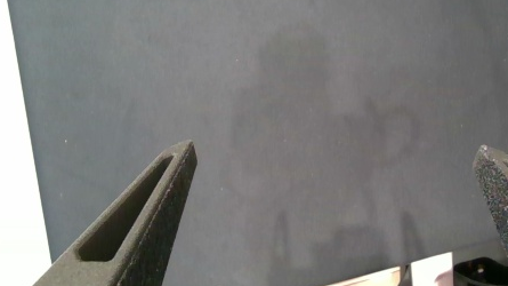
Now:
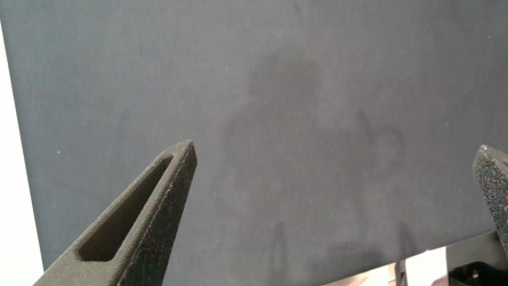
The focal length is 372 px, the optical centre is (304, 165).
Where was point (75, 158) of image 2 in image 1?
[83, 147]
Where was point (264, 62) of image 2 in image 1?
[275, 55]
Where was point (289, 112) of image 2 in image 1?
[300, 108]
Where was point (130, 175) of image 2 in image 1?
[137, 167]
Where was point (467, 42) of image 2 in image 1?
[488, 41]
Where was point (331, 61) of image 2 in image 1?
[345, 55]
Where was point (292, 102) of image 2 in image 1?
[303, 97]
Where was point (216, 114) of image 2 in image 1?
[225, 108]
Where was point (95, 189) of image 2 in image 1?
[102, 180]
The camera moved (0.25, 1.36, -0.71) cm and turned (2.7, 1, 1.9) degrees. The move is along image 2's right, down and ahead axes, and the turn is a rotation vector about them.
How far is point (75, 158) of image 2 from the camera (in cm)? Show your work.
In image 1: (83, 147)
Lens distortion: small
With the camera's turn undone = (83, 147) rotated by (-2.7, -1, -1.9) degrees = (74, 172)
Shift in y = 172 − 158 = 14 px
Pixels from centre = 172 − 165 = 7 px
Depth = (focal length × move down − pixels from centre × move ahead) ÷ shift = (372 × 1.36 − 7 × (-0.71)) ÷ 14 = (505.92 − (-4.97)) ÷ 14 = 510.89 ÷ 14 = 36.5 cm
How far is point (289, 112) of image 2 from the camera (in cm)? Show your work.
In image 1: (300, 108)
Lens distortion: small
With the camera's turn undone = (300, 108) rotated by (-2.7, -1, -1.9) degrees = (292, 126)
Shift in y = 126 − 112 = 14 px
Pixels from centre = 126 − 165 = -39 px
Depth = (focal length × move down − pixels from centre × move ahead) ÷ shift = (372 × 1.36 − (-39) × (-0.71)) ÷ 14 = (505.92 − 27.69) ÷ 14 = 478.23 ÷ 14 = 34.2 cm
